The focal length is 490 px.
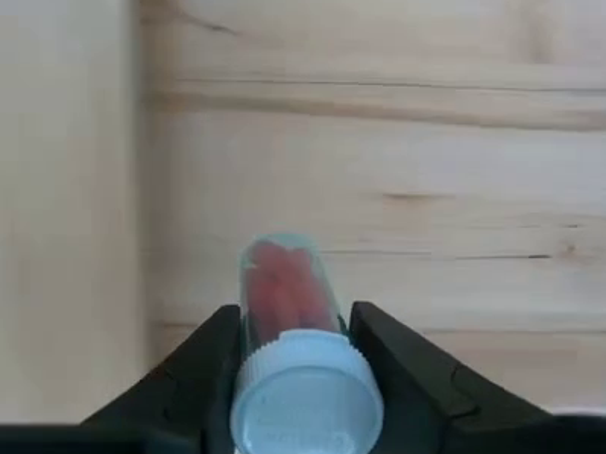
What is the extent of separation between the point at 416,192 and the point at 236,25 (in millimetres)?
80

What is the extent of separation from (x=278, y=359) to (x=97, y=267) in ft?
0.201

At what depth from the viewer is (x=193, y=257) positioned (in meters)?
0.168

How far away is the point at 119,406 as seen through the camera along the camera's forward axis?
0.195ft

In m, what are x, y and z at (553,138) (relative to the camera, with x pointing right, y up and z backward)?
(0.081, 0.029, -0.173)

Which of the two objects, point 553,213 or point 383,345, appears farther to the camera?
point 553,213

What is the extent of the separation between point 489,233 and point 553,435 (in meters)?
0.142

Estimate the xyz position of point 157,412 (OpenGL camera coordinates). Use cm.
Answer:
(-1.8, -2.3, -5.9)

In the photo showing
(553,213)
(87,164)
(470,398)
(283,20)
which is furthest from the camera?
(553,213)

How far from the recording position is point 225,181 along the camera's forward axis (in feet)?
0.530

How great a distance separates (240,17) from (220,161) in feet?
0.144

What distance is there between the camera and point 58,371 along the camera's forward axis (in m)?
0.123

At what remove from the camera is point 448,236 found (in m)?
0.179

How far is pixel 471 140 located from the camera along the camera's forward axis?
0.169 meters

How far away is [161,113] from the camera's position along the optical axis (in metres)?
0.152

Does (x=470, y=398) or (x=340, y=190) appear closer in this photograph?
(x=470, y=398)

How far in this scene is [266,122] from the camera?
0.518ft

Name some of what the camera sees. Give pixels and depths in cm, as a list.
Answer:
- small bottle [286,308]: 9.7 cm
